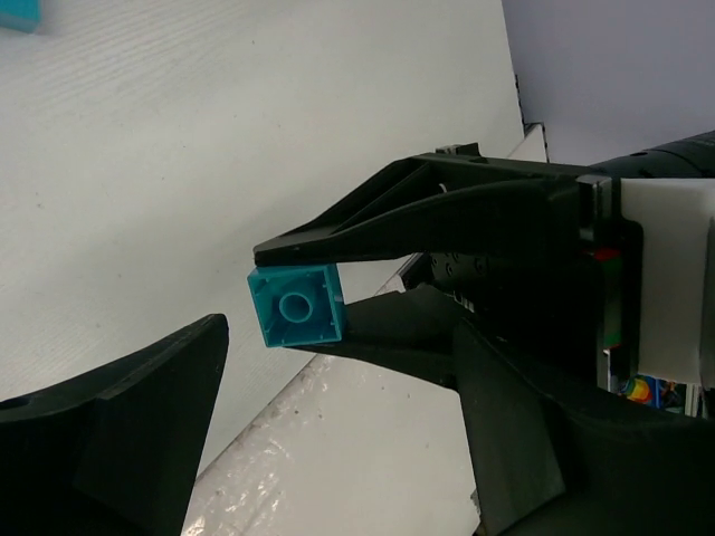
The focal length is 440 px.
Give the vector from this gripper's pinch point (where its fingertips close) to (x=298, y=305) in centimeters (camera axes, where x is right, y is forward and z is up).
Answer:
(-1.6, 2.4, 0.5)

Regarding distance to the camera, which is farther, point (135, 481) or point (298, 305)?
point (298, 305)

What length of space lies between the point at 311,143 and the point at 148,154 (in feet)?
0.494

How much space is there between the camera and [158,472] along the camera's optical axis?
0.322ft

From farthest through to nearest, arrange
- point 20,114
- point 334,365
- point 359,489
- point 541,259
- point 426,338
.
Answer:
point 359,489 → point 334,365 → point 20,114 → point 426,338 → point 541,259

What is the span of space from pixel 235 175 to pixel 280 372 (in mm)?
197

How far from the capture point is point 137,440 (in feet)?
0.293

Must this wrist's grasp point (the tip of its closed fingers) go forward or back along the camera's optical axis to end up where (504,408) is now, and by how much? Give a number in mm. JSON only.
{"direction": "back", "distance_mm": 53}

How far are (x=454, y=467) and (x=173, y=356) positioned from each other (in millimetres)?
724

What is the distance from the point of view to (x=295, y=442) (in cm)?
47.0

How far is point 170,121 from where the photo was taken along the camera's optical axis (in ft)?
1.064

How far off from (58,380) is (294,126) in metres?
0.277

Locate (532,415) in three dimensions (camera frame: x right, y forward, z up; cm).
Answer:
(3.4, 8.2, -2.7)

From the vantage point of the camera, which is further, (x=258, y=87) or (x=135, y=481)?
(x=258, y=87)

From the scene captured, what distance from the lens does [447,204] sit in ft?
0.425

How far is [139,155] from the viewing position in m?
0.314

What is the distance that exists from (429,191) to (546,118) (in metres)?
0.638

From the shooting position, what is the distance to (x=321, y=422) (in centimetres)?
49.2

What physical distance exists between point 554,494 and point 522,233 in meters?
0.064

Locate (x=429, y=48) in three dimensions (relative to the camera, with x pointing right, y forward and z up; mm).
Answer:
(88, 501, 262)

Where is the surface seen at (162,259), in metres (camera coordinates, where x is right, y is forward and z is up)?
(-0.148, 0.339, 0.012)

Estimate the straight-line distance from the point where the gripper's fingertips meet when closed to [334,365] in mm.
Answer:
351

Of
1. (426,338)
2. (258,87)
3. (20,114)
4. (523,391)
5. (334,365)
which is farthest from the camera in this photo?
(334,365)

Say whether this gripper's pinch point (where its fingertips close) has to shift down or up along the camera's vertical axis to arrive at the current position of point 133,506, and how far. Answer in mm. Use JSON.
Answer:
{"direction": "down", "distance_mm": 30}

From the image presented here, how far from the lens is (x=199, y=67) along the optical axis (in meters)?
0.331

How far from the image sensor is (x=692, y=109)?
0.567 metres

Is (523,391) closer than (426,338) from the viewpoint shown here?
Yes
